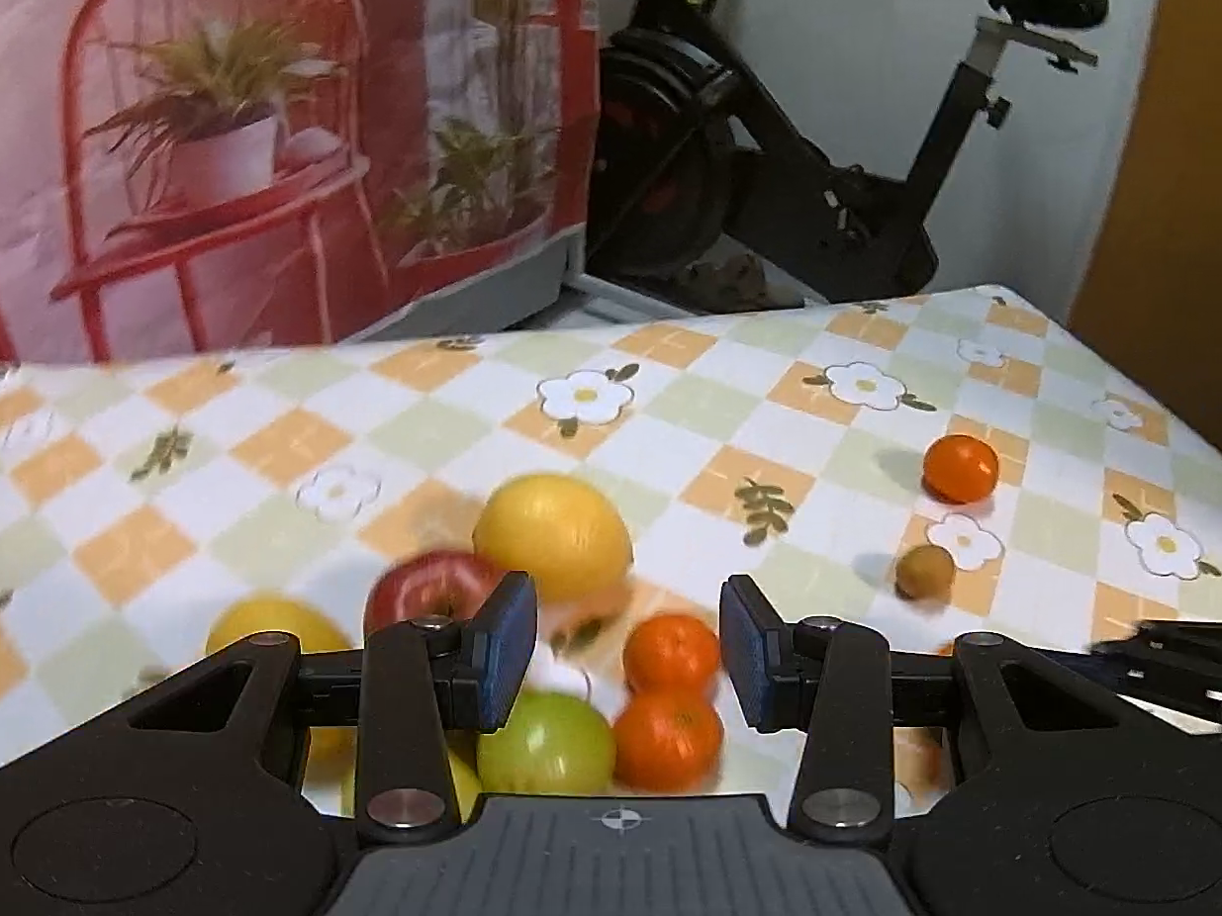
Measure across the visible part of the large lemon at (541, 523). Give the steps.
Actual size ≈ 6.1 cm
Edges: (497, 489), (616, 582)
Size in pixels = √((616 - 497)² + (582 - 489)²) = 151 px
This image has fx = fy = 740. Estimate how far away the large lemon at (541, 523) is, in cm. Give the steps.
Depth = focal length · actual size / size in pixels = 740 · 6.1 / 151 = 29.9 cm
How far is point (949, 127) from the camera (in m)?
1.028
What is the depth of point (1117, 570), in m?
0.330
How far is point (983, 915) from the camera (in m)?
0.043
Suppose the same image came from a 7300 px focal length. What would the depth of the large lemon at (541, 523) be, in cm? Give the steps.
Depth = focal length · actual size / size in pixels = 7300 · 6.1 / 151 = 294.9 cm
